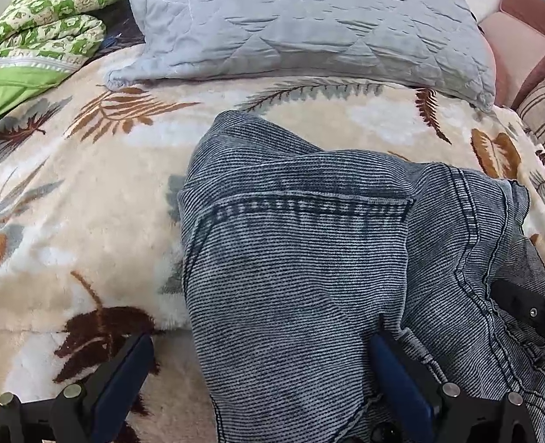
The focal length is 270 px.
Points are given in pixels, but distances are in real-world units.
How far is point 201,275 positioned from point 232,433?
0.054 metres

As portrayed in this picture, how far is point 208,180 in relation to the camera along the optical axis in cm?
10.4

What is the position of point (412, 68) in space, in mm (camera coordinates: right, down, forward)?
(213, -240, 318)

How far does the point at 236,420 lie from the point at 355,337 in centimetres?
5.0

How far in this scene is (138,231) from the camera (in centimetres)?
14.6

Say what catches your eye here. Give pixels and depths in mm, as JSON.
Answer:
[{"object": "leaf-print blanket", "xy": [41, 230], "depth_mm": 137}]

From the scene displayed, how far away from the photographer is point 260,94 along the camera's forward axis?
0.886 feet

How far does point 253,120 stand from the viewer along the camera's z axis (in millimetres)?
132

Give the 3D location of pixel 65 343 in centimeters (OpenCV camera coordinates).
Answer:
(-10.6, 5.9, 9.6)

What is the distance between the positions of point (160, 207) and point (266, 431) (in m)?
0.140

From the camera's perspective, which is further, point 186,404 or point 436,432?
point 186,404

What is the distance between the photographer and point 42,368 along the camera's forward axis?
0.271 ft

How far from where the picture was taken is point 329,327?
82mm

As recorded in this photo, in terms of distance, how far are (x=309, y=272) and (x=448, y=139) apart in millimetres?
302

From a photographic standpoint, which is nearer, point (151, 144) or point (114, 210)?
point (114, 210)

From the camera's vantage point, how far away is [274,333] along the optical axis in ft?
0.249

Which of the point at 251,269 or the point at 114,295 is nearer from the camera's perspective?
the point at 251,269

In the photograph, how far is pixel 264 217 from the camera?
3.67 inches
